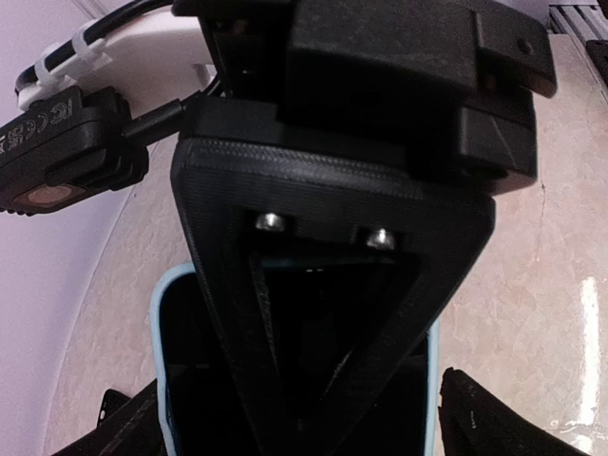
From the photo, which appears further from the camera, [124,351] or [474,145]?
[124,351]

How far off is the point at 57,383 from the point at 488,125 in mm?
652

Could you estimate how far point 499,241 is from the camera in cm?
22.6

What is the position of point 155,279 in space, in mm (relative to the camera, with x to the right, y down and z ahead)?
(-190, 65, 393)

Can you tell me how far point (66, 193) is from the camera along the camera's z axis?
0.087m

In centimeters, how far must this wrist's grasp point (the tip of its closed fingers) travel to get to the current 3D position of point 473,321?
16.3

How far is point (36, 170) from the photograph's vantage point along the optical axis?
68 mm

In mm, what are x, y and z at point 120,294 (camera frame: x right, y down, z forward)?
(-260, 93, 417)

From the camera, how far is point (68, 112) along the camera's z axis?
68 millimetres

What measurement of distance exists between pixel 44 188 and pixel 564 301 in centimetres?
28.3

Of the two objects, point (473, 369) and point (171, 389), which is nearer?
point (171, 389)

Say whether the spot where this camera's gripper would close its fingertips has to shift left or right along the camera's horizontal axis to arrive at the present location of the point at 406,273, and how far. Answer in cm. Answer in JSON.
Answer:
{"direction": "right", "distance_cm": 2.0}

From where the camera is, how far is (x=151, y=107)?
0.092 metres

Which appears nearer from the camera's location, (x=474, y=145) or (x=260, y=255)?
(x=474, y=145)

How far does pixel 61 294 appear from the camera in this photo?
455 millimetres

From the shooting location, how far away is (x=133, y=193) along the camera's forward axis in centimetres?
55.0

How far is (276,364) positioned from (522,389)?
7.54 inches

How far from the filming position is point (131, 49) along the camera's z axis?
0.224 ft

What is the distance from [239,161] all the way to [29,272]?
0.561 meters

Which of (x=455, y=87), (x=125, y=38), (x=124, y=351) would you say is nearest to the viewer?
(x=455, y=87)

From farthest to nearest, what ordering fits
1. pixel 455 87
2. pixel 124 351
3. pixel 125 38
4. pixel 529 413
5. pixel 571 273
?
pixel 124 351 > pixel 571 273 > pixel 529 413 > pixel 125 38 > pixel 455 87

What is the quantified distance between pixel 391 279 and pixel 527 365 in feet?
0.593

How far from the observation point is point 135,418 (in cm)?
6.7

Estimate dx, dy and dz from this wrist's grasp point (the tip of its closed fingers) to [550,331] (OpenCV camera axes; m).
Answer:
(0.164, 0.018, 0.082)

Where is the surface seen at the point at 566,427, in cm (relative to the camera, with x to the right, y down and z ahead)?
(16.5, 12.5, 13.9)

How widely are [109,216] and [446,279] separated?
2.044ft

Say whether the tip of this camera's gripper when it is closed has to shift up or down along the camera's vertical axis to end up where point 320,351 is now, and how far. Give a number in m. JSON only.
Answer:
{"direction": "up", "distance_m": 0.021}
